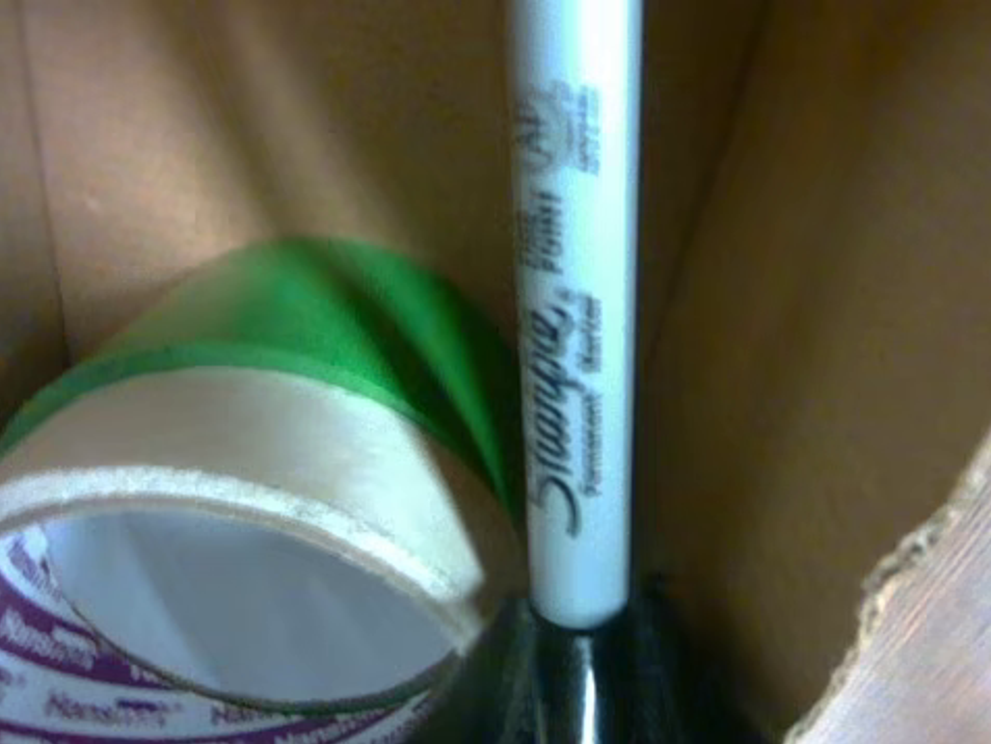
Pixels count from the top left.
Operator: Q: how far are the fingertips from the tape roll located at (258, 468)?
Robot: about 0.049 meters
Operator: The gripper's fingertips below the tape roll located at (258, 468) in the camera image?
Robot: yes
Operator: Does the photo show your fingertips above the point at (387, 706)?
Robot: yes
